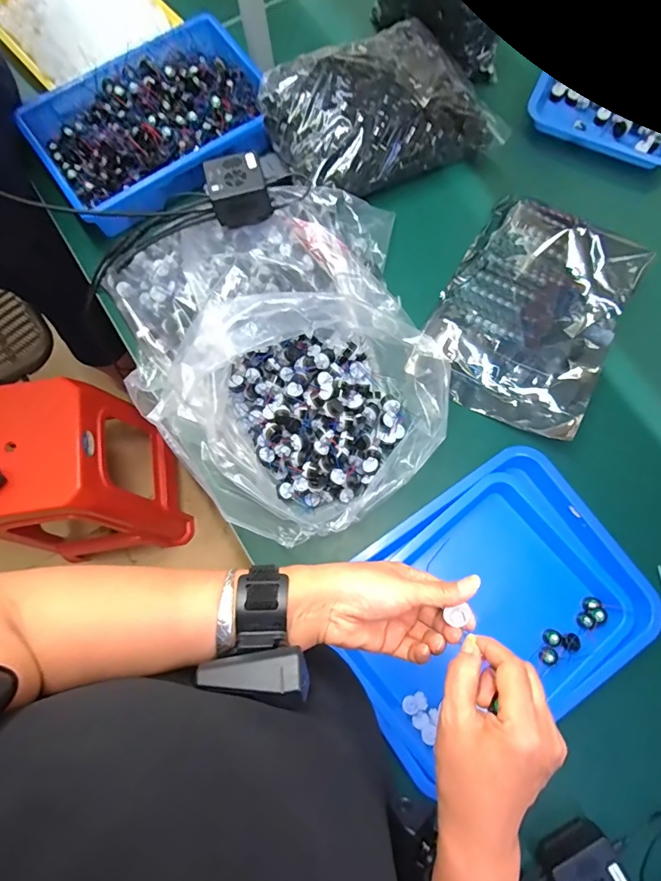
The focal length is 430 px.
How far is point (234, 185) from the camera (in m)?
0.57
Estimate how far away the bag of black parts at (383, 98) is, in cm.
67.5
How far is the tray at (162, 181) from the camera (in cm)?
70.8
